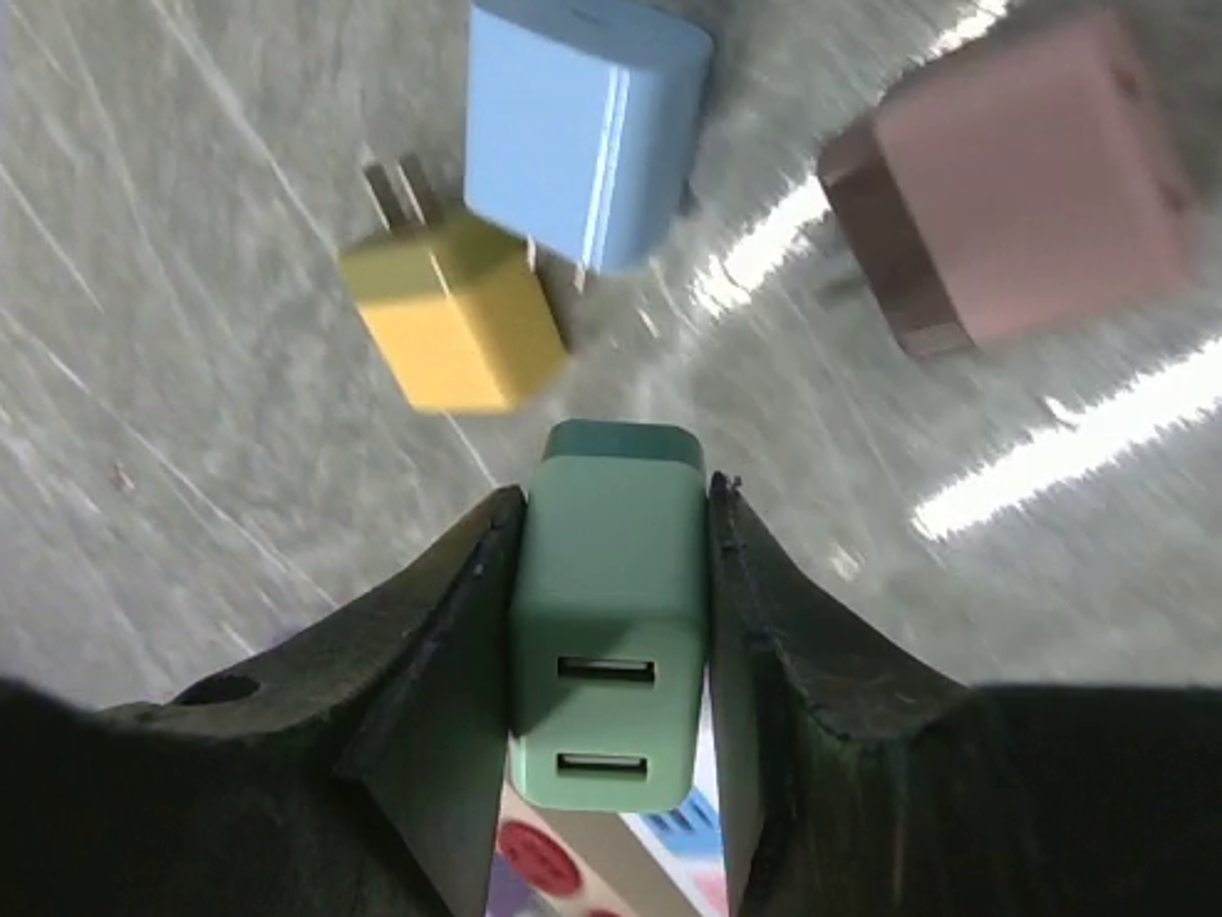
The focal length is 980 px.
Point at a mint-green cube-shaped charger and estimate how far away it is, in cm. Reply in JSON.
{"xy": [611, 591], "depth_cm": 10.5}
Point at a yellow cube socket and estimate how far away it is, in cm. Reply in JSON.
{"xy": [444, 288], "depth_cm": 21.4}
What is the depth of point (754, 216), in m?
0.195
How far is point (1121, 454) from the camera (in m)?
0.180
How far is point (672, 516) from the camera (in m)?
0.127
